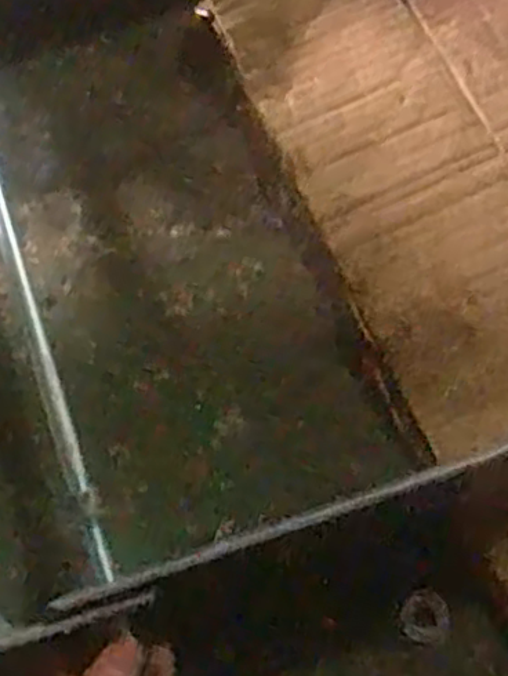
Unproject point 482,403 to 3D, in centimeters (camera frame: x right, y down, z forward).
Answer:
(12.3, 3.4, 47.2)

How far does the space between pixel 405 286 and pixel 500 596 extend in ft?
0.557

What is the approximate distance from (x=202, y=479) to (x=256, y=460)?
0.031m

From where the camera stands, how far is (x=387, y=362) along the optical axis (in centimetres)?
48.3

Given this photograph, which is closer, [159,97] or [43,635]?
[43,635]

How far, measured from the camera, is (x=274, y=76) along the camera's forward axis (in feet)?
1.637

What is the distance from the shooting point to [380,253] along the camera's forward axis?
1.603ft

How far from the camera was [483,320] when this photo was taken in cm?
48.3

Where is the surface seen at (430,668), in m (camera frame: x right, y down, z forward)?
(0.090, 0.168, 0.463)

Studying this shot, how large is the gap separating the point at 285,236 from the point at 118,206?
4.01 inches

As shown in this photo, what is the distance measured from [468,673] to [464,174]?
0.269 meters

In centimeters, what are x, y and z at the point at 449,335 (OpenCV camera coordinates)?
(10.9, -0.3, 48.4)

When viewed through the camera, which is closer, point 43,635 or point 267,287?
point 43,635

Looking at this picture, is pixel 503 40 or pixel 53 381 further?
pixel 503 40

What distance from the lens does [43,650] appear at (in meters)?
0.436

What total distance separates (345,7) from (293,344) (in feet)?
0.693

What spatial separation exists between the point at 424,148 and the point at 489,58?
76 mm

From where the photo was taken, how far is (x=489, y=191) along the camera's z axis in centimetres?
49.8

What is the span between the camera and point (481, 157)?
0.500 metres

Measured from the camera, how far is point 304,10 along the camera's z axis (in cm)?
50.6

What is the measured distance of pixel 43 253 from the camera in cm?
49.3
